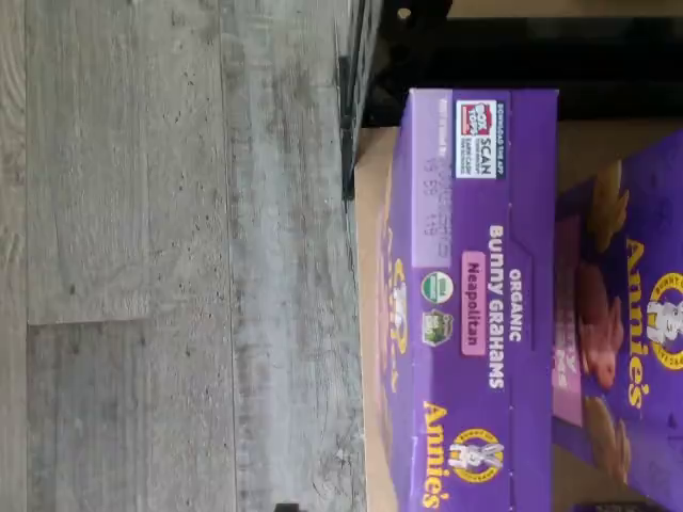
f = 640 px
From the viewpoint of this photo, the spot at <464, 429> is 0.193 metres away.
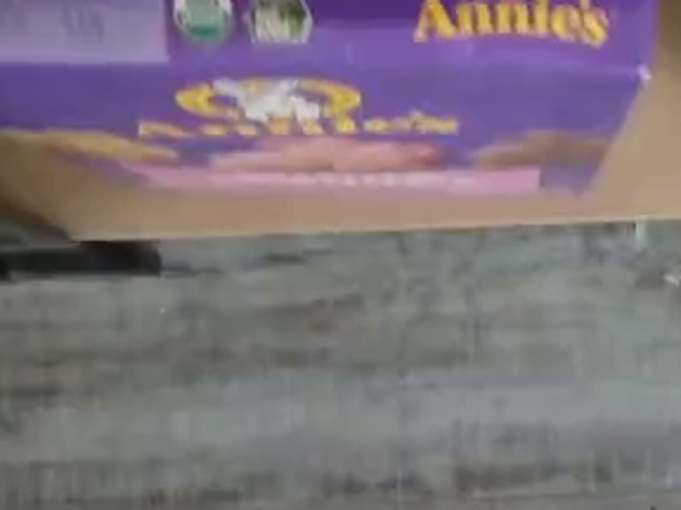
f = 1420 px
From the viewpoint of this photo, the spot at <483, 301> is 0.502 metres away.
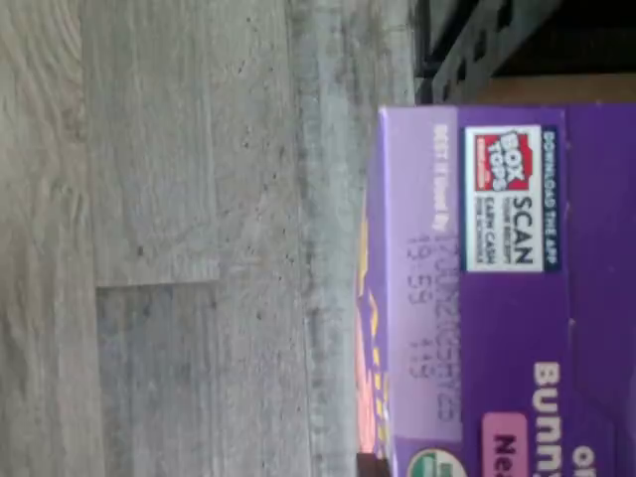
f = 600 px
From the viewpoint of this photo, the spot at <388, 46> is 0.416 metres away.
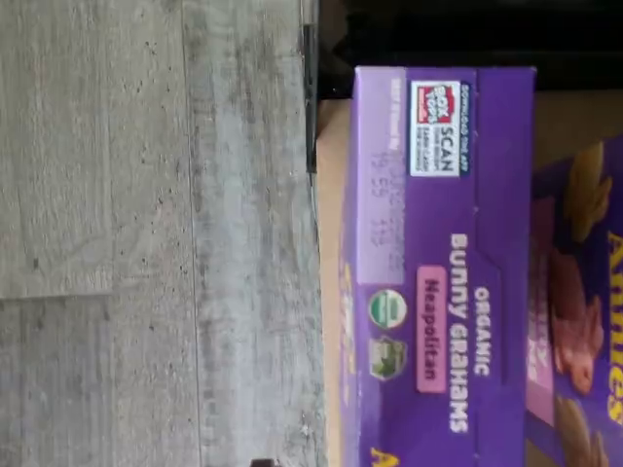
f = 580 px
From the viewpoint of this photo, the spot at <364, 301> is 0.151 metres away.
